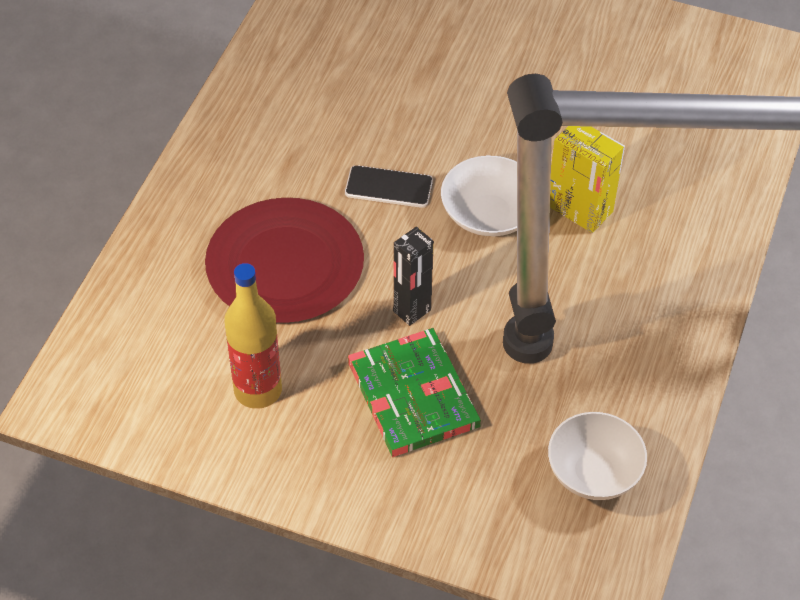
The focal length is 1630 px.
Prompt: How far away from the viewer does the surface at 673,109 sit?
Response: 220 cm, roughly.

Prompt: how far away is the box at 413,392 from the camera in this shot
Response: The camera is 253 cm from the box at 413,392.

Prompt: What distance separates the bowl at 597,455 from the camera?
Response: The bowl at 597,455 sits about 249 cm away.

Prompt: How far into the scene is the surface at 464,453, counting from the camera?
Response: 249 cm.

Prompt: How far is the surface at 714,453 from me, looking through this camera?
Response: The camera is 329 cm from the surface at 714,453.

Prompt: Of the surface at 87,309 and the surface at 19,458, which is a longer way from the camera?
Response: The farther one is the surface at 19,458.

